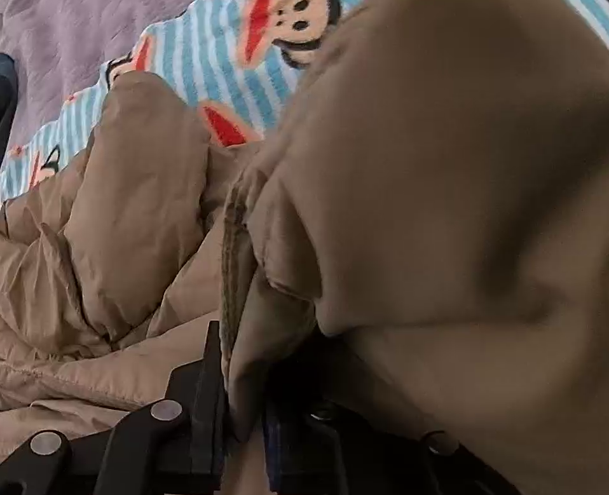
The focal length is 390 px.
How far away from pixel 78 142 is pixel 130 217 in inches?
7.38

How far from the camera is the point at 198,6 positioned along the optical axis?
0.244 m

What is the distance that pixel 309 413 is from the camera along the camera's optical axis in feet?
0.253

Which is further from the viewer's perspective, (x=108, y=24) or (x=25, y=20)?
(x=25, y=20)

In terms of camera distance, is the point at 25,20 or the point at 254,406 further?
the point at 25,20

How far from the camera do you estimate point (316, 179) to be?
6.4 cm

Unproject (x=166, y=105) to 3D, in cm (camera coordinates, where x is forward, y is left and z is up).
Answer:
(17.1, 6.5, 6.9)

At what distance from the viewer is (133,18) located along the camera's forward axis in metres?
0.287

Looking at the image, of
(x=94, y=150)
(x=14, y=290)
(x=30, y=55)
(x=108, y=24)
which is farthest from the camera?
(x=30, y=55)

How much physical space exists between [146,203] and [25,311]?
0.445 feet

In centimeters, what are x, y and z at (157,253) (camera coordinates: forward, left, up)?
(17.0, 6.7, -0.3)

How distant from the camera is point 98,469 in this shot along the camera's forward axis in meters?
0.056

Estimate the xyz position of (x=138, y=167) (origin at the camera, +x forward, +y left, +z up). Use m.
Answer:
(0.160, 0.073, 0.036)

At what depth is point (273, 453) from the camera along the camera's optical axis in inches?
2.75

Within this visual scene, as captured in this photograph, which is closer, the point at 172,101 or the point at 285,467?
the point at 285,467

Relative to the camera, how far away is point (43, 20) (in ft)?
1.297

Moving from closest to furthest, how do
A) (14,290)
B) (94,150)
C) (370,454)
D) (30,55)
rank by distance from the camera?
(370,454) < (94,150) < (14,290) < (30,55)

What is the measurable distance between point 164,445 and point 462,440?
0.194 ft

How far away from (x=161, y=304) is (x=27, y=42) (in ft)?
1.638

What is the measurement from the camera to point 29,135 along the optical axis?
13.70 inches

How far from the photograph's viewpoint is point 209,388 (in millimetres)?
82

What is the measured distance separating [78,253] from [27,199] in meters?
0.119

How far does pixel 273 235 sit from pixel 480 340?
4.2 centimetres
